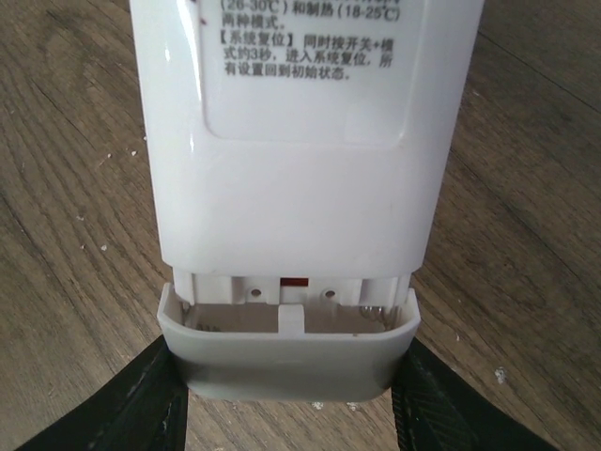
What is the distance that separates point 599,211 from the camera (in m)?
0.192

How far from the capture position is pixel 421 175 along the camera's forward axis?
6.2cm

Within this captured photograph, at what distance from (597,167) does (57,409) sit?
0.324 m

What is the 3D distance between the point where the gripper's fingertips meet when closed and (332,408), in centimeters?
10.8

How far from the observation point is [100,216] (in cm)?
22.3

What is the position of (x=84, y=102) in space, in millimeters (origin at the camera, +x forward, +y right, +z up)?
(244, -143, 82)

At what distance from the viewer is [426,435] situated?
7.6 cm

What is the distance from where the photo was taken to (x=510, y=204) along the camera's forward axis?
0.650 feet

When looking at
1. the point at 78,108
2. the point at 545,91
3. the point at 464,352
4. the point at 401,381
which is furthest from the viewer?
the point at 78,108

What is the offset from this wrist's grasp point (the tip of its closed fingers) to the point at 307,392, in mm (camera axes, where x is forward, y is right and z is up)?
(-9, 1, -5)

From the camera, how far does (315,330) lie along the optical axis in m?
0.080

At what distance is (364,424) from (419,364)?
0.129m

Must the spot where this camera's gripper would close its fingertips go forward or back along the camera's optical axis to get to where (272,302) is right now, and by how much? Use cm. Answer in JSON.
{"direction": "back", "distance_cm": 2.0}

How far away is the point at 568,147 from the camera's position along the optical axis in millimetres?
202

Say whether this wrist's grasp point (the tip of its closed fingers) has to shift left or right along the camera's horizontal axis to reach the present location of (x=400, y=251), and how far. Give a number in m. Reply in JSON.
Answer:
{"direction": "right", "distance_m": 0.017}

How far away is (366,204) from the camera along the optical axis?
0.207ft

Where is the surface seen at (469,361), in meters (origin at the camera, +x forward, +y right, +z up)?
(0.183, 0.086, -0.068)

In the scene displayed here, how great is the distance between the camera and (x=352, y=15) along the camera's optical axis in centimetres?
5.1

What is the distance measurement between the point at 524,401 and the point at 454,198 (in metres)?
0.106

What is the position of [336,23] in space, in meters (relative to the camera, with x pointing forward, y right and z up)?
(0.051, 0.005, 0.028)

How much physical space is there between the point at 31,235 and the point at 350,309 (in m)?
0.231

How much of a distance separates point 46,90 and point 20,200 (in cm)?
7.9

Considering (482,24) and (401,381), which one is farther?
(482,24)

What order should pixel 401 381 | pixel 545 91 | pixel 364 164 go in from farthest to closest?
pixel 545 91, pixel 401 381, pixel 364 164

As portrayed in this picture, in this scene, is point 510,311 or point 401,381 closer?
point 401,381

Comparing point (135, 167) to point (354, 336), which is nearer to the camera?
point (354, 336)
